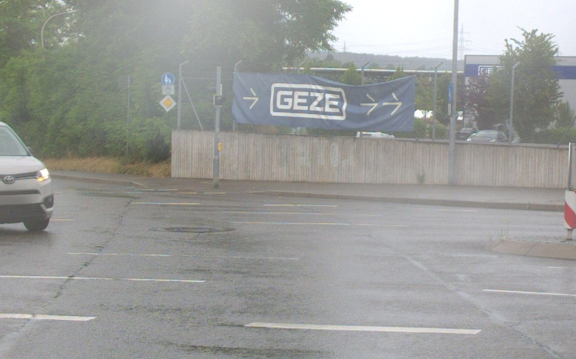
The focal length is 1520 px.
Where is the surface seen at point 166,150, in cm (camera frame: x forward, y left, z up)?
(5329, 423, 101)

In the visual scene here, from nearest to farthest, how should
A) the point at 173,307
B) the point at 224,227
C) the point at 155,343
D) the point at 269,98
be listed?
the point at 155,343
the point at 173,307
the point at 224,227
the point at 269,98

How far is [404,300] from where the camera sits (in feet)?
44.5

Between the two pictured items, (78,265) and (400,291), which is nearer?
(400,291)

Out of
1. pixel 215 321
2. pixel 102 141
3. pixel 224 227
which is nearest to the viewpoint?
pixel 215 321

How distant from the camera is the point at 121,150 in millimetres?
63011

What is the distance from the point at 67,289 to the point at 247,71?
3097cm

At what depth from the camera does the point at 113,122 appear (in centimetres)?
6261

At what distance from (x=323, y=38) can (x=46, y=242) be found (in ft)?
93.8

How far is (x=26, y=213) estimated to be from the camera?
2286 cm

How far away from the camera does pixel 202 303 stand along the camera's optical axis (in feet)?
44.3

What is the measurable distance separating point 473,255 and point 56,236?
20.7 feet

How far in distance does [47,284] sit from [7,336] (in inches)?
145

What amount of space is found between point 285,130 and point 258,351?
38952 millimetres

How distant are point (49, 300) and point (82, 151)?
56.5 meters

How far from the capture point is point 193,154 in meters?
46.9

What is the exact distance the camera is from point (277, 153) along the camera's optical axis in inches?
1746

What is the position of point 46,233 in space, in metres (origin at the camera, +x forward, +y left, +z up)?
(22.81, 3.59, -0.80)

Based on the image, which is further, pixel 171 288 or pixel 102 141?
pixel 102 141

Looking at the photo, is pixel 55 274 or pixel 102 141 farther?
pixel 102 141

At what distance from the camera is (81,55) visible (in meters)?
72.4

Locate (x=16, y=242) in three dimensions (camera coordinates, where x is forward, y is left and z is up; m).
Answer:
(20.84, 3.70, -0.85)

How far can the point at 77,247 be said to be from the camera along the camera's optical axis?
66.2ft
